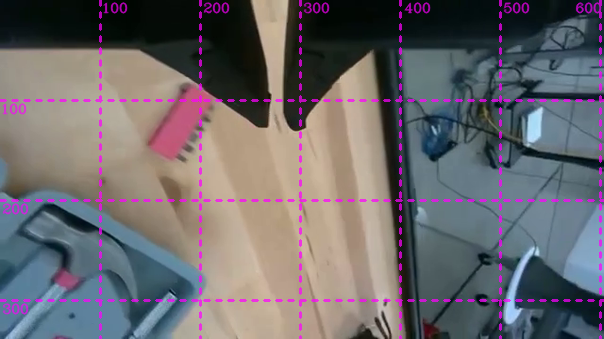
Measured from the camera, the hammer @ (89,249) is 17 centimetres away.
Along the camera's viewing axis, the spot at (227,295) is 26 centimetres out.
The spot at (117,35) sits 4 centimetres from the camera.
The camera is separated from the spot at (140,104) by 19 centimetres.
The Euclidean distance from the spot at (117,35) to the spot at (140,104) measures 17 centimetres.
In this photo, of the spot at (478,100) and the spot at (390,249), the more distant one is the spot at (478,100).
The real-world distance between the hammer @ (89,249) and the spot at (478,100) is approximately 250 centimetres.
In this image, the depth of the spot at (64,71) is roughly 16 centimetres.
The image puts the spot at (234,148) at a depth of 24 centimetres.
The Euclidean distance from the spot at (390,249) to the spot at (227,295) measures 23 centimetres.
